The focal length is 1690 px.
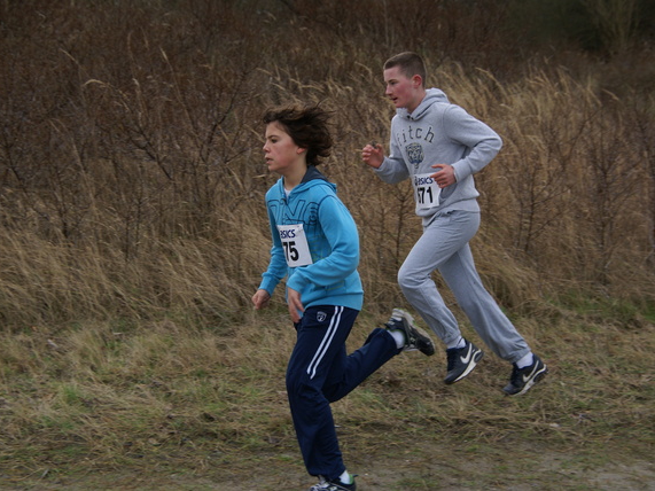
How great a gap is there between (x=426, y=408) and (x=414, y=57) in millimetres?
1887

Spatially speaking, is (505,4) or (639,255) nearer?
(639,255)

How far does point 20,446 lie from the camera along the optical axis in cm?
825

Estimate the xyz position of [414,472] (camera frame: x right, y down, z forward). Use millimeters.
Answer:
(401, 1043, 7769)

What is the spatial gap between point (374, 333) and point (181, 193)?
6254 millimetres

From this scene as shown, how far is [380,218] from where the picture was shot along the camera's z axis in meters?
13.3

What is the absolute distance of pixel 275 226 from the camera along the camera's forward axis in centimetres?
764

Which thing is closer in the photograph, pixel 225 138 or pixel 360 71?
pixel 225 138

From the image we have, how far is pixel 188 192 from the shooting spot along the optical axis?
559 inches

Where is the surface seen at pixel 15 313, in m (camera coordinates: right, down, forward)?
(-2.17, 0.48, 11.73)

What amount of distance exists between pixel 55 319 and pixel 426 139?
3858 millimetres

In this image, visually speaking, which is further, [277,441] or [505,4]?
[505,4]

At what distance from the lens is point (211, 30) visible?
22.3 meters

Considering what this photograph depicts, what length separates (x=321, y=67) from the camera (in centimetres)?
2089

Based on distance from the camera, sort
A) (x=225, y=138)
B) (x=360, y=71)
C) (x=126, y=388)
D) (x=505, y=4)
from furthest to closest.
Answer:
(x=505, y=4), (x=360, y=71), (x=225, y=138), (x=126, y=388)

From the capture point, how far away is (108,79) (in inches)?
652

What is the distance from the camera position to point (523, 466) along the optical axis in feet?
25.9

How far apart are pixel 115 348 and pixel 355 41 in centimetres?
1305

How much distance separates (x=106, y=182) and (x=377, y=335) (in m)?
6.73

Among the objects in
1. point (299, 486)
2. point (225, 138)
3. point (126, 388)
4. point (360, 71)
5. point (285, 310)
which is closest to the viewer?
point (299, 486)

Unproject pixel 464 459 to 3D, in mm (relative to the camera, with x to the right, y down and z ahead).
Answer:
(651, 1020, 8044)

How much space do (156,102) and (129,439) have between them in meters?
7.09

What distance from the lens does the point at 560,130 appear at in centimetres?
1594
